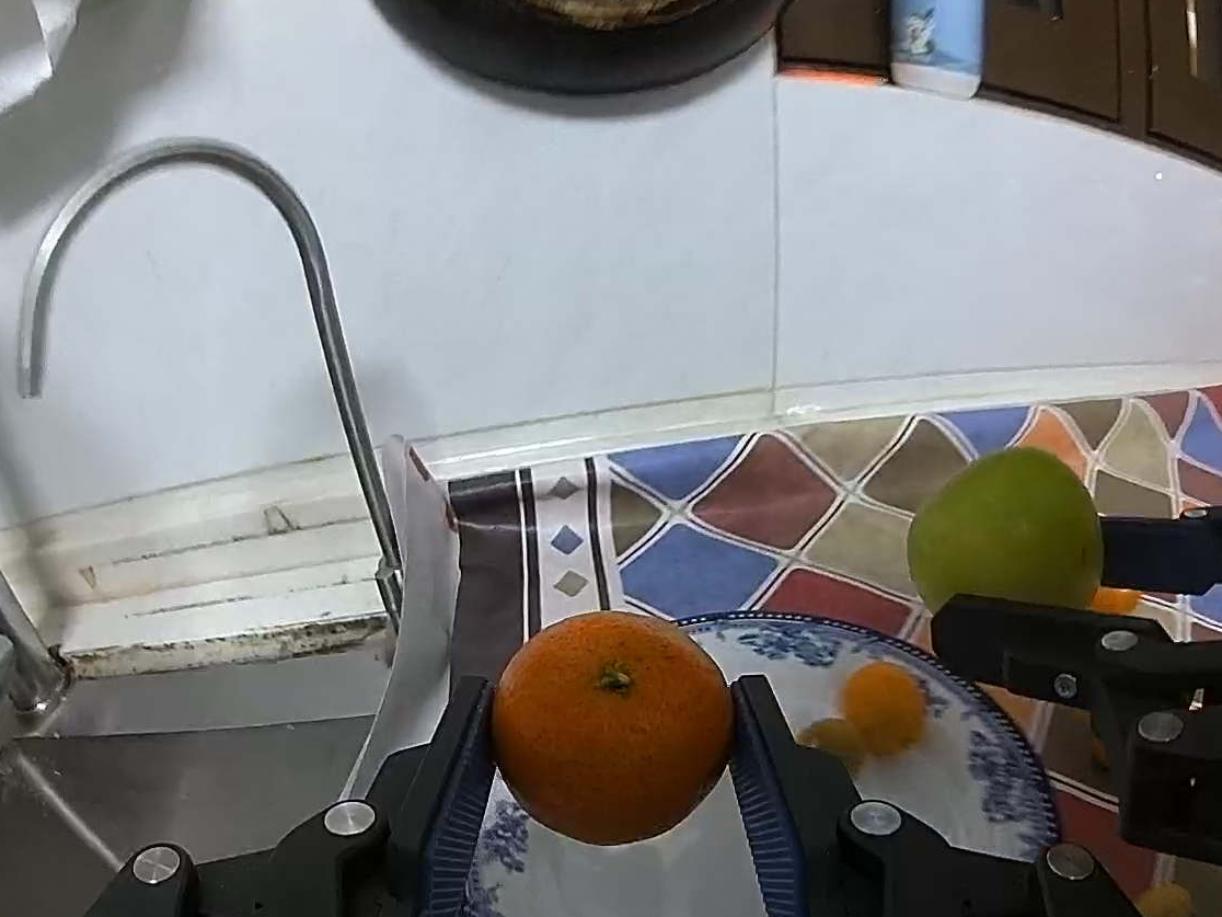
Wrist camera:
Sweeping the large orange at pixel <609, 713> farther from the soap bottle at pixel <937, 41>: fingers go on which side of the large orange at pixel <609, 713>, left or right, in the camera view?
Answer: right
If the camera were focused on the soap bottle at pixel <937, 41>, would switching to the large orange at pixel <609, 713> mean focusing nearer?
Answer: yes
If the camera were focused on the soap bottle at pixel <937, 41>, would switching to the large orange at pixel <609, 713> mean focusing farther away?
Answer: no
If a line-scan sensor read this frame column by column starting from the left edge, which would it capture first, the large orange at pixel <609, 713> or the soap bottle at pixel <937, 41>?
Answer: the large orange
